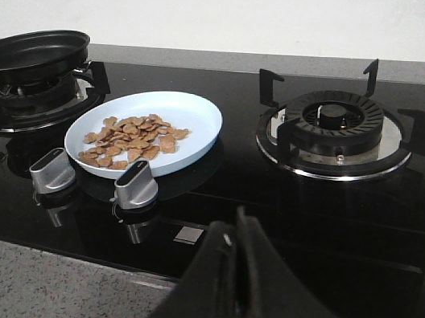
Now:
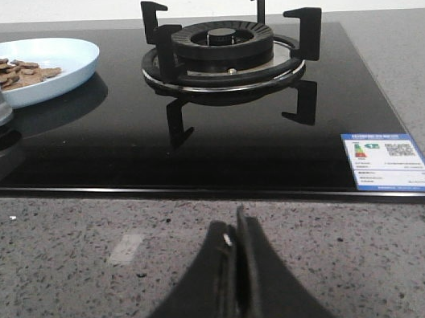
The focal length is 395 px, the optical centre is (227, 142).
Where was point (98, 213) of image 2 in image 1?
hidden
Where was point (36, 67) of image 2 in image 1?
[169, 126]
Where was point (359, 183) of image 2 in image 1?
out of view
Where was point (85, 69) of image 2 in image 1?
[211, 142]
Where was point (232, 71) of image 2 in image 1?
[340, 157]
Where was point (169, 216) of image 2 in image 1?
out of view
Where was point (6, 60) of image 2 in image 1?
[146, 118]
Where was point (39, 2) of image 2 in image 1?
[162, 32]
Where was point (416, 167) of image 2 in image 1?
out of view
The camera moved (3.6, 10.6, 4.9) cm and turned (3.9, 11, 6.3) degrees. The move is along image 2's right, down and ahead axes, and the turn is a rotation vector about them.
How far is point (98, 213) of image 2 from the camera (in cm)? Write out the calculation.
In image 1: hidden, so can't triangulate
Depth by eye: about 23.0 cm
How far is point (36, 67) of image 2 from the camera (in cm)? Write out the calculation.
In image 1: (169, 126)
Lens distortion: small
With the camera's turn undone = (169, 126) rotated by (-3.9, -11, -6.3) degrees = (88, 164)
Shift in y = 164 - 67 = 97 px
Pixels from centre = 164 - 142 = 22 px
Depth = (focal length * move down - pixels from centre * move ahead) / shift = (395 * 10.6 - 22 * 4.9) / 97 = (4187 - 107.8) / 97 = 4079.2 / 97 = 42.1 cm
